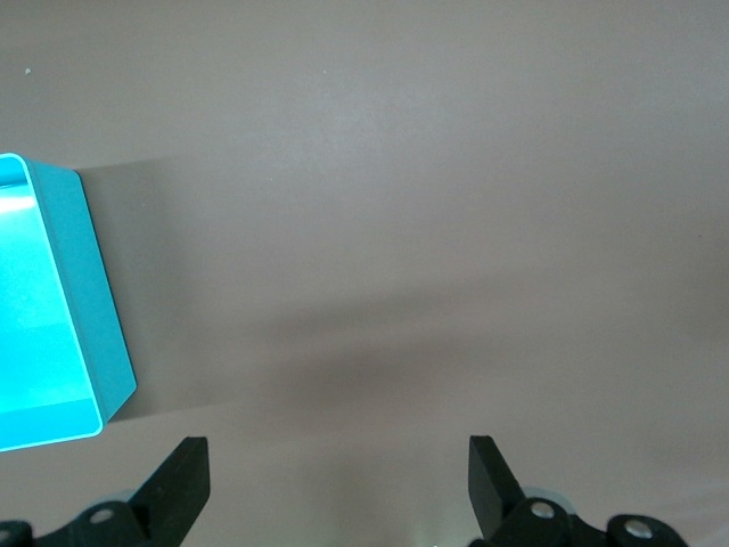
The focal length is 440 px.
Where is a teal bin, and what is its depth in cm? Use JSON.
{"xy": [66, 375], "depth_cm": 60.4}
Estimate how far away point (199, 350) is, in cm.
60.4
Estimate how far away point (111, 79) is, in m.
0.54
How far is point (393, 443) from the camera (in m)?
0.64
